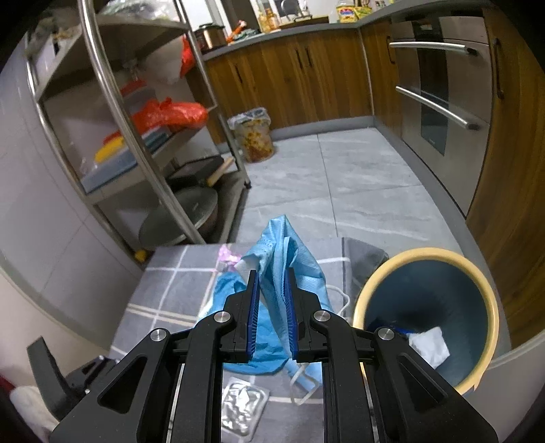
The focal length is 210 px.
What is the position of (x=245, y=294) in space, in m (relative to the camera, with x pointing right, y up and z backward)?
(-0.014, -0.033, -0.097)

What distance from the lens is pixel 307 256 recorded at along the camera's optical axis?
133mm

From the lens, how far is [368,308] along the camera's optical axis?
10.90 inches

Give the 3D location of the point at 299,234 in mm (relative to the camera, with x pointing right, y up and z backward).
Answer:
(95, -34, -767)

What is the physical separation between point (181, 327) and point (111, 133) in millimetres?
800

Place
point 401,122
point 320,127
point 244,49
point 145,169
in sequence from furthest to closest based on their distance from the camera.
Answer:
point 320,127, point 244,49, point 401,122, point 145,169

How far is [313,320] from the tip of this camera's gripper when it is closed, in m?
0.057

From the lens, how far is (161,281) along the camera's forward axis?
17.77 inches

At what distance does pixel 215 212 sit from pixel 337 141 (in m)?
0.974

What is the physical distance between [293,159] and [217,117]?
1.750 ft

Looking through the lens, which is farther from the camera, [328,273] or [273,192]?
[273,192]

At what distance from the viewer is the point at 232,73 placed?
3.654 ft

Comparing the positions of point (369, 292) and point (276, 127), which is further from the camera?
point (276, 127)

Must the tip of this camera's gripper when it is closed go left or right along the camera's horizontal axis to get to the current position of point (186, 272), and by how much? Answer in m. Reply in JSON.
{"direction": "left", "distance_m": 0.207}

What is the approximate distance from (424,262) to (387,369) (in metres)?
0.332

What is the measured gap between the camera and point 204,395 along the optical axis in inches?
1.63

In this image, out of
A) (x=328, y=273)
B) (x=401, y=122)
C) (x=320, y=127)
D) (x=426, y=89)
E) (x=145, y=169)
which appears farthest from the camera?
(x=320, y=127)

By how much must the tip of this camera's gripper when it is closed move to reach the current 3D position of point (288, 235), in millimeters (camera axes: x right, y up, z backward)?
(8, 30, -4)

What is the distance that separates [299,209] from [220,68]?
1110mm

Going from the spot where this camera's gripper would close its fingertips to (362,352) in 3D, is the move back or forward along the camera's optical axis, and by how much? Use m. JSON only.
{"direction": "back", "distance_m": 0.066}

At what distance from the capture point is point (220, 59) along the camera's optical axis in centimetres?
103.6

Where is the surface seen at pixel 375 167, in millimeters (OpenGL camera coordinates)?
(514, 290, -945)

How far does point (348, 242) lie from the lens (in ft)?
1.311

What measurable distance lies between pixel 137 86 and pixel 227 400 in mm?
986

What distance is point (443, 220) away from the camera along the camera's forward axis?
0.603 m

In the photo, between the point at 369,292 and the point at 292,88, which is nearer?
the point at 369,292

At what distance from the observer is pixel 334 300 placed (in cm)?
31.7
